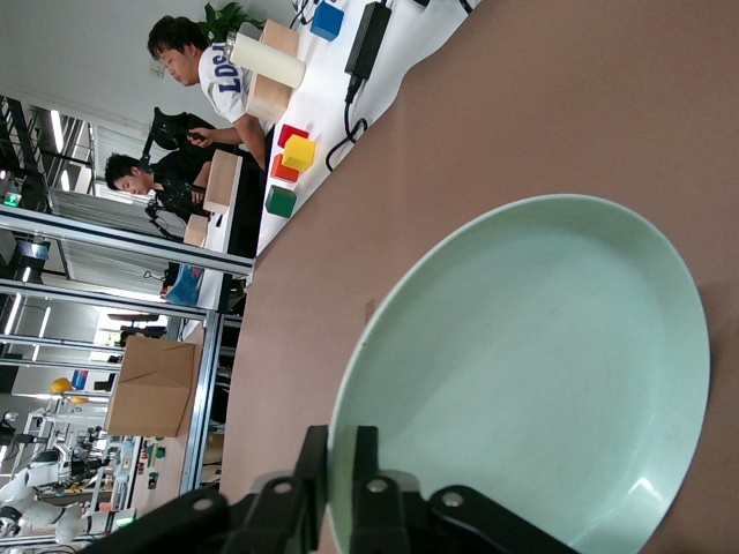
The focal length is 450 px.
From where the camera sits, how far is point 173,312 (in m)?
1.395

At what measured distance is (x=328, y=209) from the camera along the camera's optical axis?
71.5 centimetres

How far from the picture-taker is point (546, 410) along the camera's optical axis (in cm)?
19.2

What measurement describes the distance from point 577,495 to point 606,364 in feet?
0.205

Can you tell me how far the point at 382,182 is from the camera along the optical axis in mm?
556

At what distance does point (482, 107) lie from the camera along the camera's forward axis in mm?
406

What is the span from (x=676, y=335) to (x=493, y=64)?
0.309m

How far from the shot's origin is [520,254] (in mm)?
166

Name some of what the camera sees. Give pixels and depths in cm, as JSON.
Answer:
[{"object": "green plate", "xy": [532, 382], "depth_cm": 18.8}]

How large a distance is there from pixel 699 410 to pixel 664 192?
0.118 meters

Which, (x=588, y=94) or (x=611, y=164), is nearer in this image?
(x=611, y=164)

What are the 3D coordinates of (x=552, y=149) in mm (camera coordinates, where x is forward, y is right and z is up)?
(321, 129, 96)

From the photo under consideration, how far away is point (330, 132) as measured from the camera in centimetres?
80.3

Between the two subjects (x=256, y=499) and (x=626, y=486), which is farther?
(x=626, y=486)

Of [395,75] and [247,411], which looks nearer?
[395,75]

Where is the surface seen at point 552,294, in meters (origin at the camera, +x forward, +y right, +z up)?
(0.178, 0.072, -0.005)

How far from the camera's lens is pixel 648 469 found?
20.0 cm

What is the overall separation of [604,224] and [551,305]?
37mm
